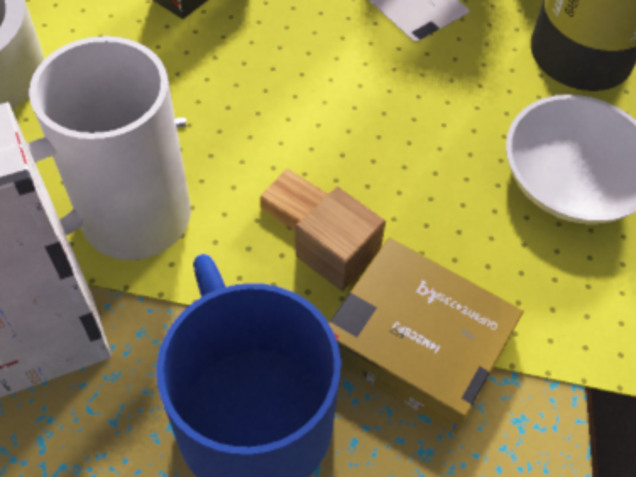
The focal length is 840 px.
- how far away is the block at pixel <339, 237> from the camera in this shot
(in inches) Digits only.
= 18.3
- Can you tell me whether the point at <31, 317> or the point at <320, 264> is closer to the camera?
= point at <31, 317>
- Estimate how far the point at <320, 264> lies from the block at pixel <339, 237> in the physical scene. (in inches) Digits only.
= 1.0
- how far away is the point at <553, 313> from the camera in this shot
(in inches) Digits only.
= 19.0
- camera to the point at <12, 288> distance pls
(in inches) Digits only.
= 14.7
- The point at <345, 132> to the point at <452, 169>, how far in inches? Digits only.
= 2.9
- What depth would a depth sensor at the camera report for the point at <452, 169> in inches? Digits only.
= 21.0
